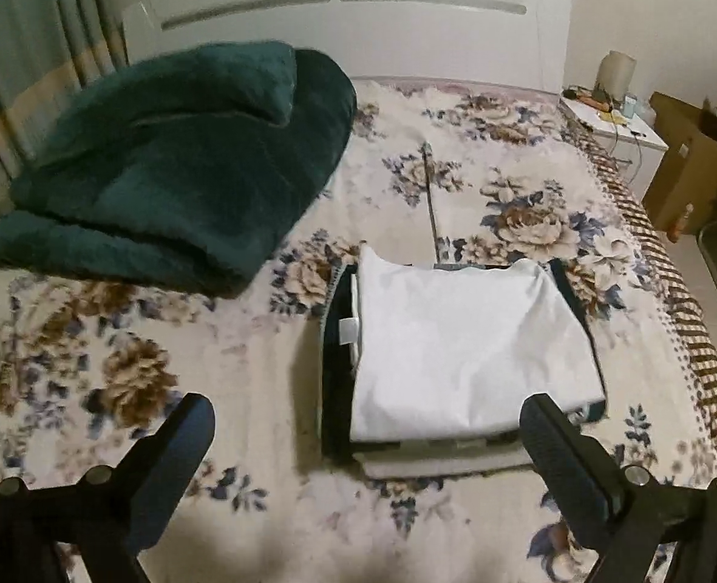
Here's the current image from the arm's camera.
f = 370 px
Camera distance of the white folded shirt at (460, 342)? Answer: 36.5 cm
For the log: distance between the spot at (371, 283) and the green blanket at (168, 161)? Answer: 50.9 cm
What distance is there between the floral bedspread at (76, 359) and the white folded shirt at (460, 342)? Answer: 67.3 cm
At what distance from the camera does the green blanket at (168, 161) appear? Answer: 63.0 cm
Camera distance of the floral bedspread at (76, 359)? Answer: 55.3 cm
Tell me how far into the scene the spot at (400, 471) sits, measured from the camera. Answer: 41.4 cm
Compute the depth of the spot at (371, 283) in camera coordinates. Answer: 40.6 cm
